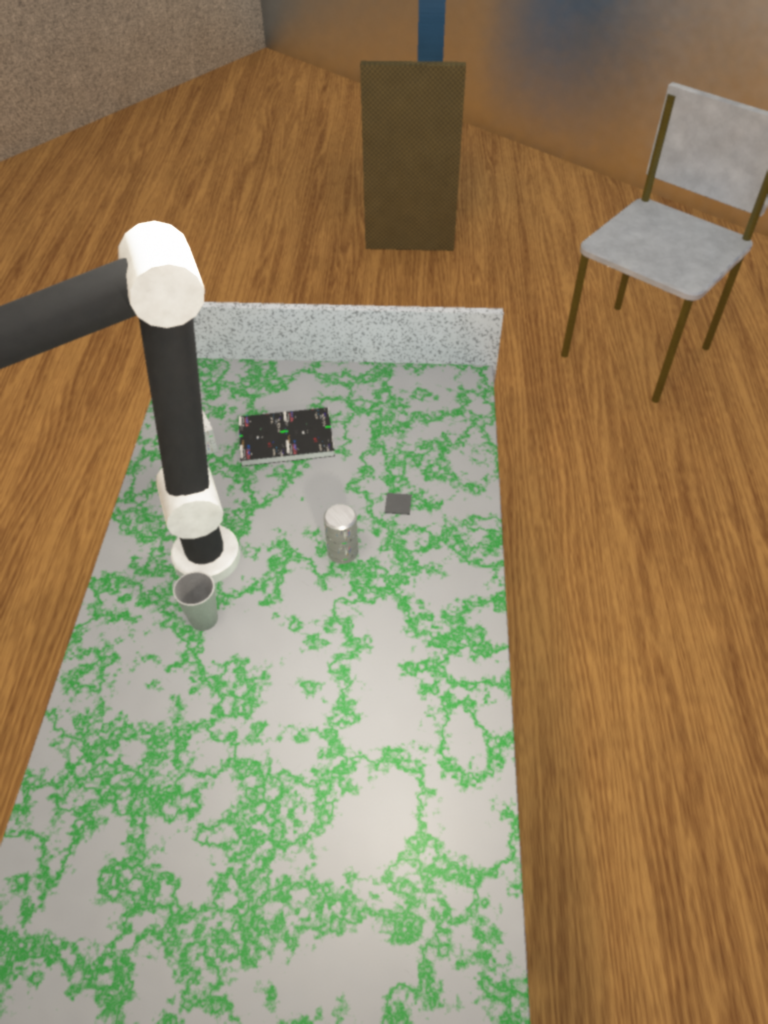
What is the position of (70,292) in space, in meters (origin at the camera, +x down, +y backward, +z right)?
(-0.310, -1.150, -0.443)

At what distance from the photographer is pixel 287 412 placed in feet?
6.413

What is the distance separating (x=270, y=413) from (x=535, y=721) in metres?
1.040

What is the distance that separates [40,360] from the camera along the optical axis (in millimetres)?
3054

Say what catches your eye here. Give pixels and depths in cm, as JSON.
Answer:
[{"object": "cup", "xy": [195, 593], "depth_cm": 158.6}, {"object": "book", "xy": [285, 436], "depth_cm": 190.3}]

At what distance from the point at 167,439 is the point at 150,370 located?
0.464ft

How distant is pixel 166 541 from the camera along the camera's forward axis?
1.732 m

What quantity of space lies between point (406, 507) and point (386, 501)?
47 mm

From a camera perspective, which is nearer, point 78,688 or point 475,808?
point 475,808

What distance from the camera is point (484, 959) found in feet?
4.009

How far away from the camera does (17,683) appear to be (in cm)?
219.8

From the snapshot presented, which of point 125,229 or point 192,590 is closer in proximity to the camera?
point 192,590

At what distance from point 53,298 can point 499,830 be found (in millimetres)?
1075

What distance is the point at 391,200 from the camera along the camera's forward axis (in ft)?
10.905

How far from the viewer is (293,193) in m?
3.806

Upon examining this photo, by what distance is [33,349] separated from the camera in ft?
3.854

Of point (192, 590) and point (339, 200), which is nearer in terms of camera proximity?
point (192, 590)

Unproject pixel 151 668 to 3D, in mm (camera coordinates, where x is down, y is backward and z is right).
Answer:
(296, -1539, -440)
